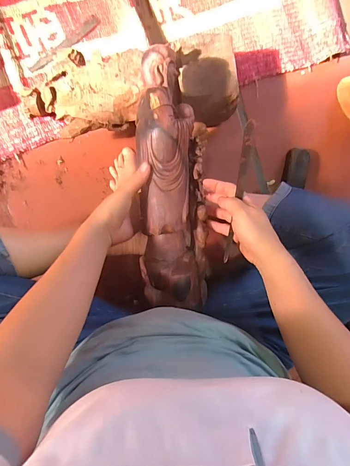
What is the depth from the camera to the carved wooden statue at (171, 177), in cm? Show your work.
Edge pixels: (164, 43), (176, 306)
True span across the line of sight ≈ 39.1 cm
Span in pixels = √((176 − 164)² + (306 − 43)²) = 263 px
Focal length ≈ 310 px
Depth = focal length × true span ÷ span in pixels = 310 × 39.1 ÷ 263 = 46.1 cm
